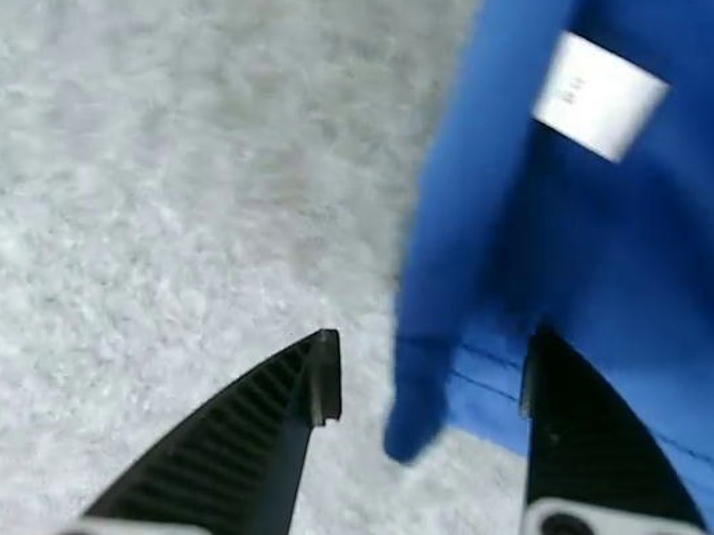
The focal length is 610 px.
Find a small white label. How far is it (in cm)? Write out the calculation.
Location: (598, 99)
Edge pixels: (549, 71), (643, 124)
Apparent span = sqrt((643 - 549)^2 + (124 - 71)^2) = 108 px
Actual span: about 1.9 cm
Distance = focal length * actual span / apparent span = 610 * 1.9 / 108 = 10.7 cm
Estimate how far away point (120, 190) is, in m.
0.151
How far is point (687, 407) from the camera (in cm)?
11.8
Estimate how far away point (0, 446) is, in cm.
19.5
